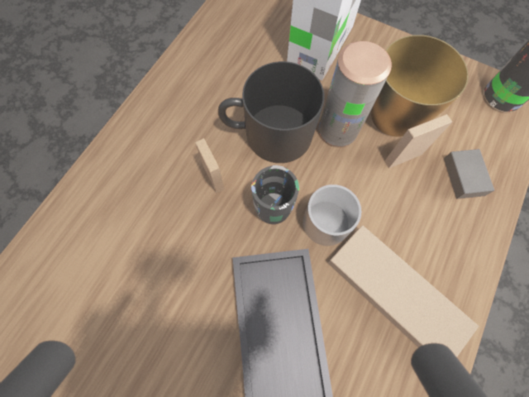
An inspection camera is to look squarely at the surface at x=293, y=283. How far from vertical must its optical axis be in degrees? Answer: 0°.
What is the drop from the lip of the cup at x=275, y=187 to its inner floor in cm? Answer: 7 centimeters.
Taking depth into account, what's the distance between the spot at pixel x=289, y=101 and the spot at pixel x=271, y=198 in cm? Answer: 14 centimeters.
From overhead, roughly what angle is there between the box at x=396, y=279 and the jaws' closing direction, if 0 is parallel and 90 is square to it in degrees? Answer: 44°.
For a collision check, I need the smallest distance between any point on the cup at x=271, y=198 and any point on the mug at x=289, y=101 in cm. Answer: 3 centimeters.
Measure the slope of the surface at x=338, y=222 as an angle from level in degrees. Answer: 0°.
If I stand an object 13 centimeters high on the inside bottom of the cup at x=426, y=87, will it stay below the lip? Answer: No.
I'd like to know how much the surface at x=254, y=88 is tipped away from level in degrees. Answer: 89°.
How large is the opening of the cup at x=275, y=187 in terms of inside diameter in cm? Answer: 4 centimeters.
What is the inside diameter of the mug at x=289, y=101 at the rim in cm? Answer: 9 centimeters.
